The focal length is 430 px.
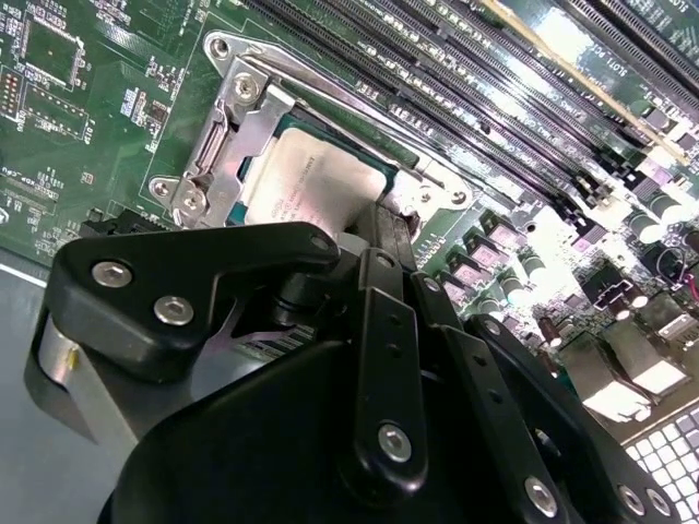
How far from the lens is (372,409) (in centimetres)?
6.9

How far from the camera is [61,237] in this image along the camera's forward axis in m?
0.176

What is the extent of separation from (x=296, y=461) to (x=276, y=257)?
4.9cm

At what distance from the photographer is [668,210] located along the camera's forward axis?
5.95 inches

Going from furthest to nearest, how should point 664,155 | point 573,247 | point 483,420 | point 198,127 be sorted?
point 573,247
point 198,127
point 664,155
point 483,420

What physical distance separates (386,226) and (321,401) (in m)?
0.087

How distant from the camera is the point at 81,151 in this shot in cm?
15.4

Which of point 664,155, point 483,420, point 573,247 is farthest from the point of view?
point 573,247

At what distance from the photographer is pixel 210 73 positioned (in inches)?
5.44

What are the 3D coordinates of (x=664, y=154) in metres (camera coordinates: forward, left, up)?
(0.125, -0.093, 0.031)

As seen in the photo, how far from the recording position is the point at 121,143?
0.152 meters

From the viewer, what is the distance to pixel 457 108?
140 mm

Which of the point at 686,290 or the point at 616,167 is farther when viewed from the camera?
the point at 686,290

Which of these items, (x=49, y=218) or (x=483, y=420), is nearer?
(x=483, y=420)

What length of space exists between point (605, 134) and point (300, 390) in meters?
0.132

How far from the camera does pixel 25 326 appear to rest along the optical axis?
0.540ft

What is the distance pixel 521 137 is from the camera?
0.145 meters

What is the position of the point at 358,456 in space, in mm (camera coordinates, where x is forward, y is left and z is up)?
(61, -2, -28)

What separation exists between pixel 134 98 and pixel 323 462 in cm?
13.3

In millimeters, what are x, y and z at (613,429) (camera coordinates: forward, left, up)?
(187, -116, -75)

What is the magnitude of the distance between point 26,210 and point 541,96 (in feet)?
0.636

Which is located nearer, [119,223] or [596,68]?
[596,68]
